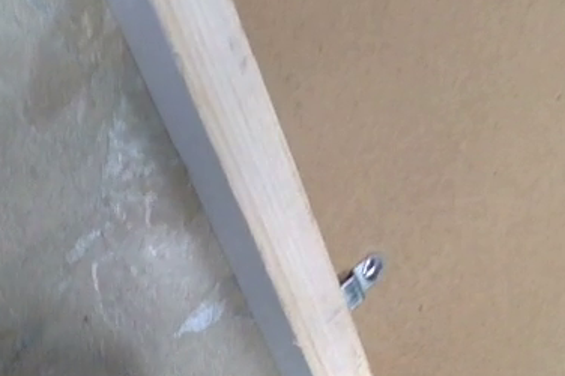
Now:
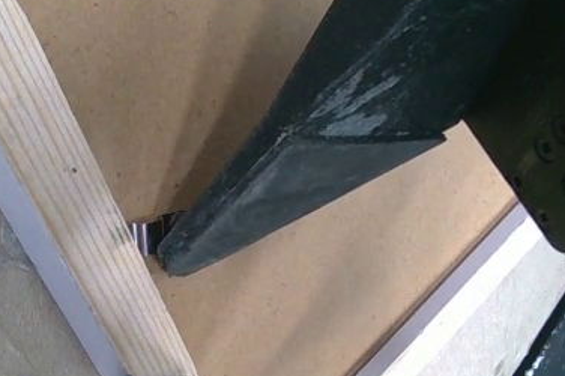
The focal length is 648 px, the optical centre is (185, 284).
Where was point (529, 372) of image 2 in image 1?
out of view
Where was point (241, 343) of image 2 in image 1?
out of view
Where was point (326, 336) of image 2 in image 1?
out of view
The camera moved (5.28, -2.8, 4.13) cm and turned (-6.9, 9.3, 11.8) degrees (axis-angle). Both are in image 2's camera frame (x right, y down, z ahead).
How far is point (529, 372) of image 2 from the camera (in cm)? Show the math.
In image 1: out of view, so can't triangulate
Depth by eye ≈ 32.5 cm
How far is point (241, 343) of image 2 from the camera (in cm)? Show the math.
In image 1: out of view, so can't triangulate
Depth by eye ≈ 17.4 cm
